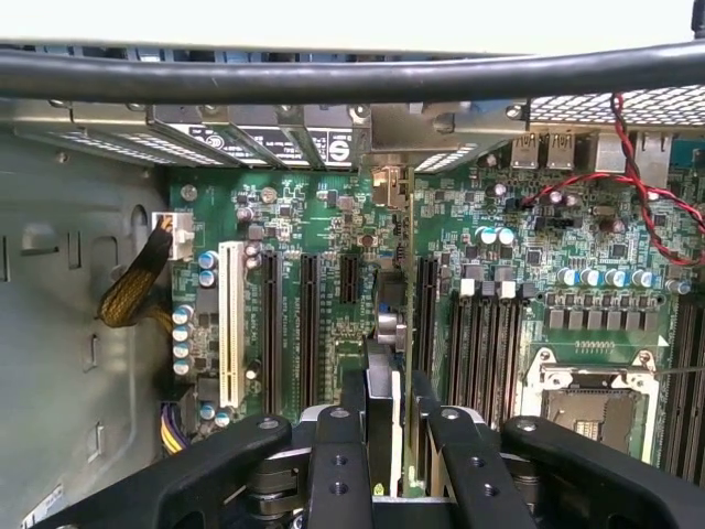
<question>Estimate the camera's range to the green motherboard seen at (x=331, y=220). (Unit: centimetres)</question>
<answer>About 23.0 cm from the camera.</answer>
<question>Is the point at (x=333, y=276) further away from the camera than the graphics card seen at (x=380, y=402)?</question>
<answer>Yep</answer>
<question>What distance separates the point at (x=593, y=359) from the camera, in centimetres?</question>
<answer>About 23.7 cm from the camera.</answer>
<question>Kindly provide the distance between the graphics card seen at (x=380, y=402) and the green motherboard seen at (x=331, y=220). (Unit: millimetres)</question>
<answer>approx 123 mm</answer>
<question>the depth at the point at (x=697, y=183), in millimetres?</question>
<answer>It's about 228 mm away.</answer>
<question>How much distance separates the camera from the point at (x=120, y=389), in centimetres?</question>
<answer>Close to 20.1 cm.</answer>
